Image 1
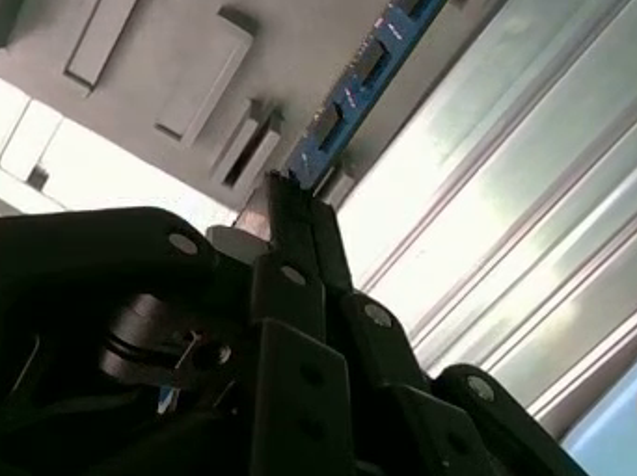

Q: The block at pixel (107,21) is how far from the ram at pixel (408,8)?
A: 6.4 in
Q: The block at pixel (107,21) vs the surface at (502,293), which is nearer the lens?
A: The block at pixel (107,21)
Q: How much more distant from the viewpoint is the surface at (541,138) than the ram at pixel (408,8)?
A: 6.6 in
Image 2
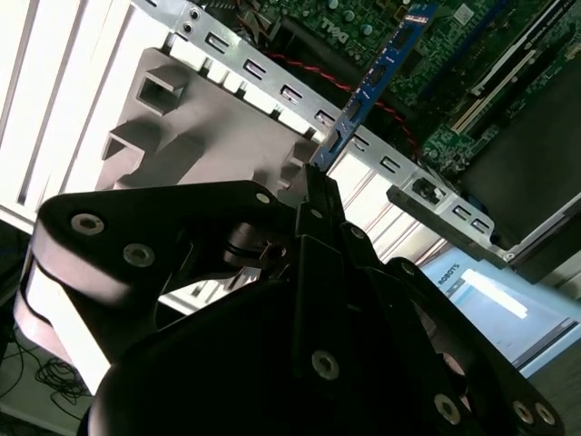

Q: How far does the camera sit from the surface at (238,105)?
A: 13.8 in
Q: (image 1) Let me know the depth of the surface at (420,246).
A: 13.9 in
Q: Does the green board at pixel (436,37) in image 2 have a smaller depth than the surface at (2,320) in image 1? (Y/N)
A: N
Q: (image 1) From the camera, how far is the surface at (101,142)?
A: 12.9 in
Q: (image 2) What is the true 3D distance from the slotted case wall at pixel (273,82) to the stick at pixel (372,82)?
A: 2.1 in
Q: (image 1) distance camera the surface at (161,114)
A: 12.2 in
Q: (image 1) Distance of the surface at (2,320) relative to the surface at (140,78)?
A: 9.7 in
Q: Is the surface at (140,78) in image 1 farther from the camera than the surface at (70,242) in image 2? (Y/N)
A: Y
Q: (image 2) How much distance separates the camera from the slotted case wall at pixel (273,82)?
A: 7.2 in
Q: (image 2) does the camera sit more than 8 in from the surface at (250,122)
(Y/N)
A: Y
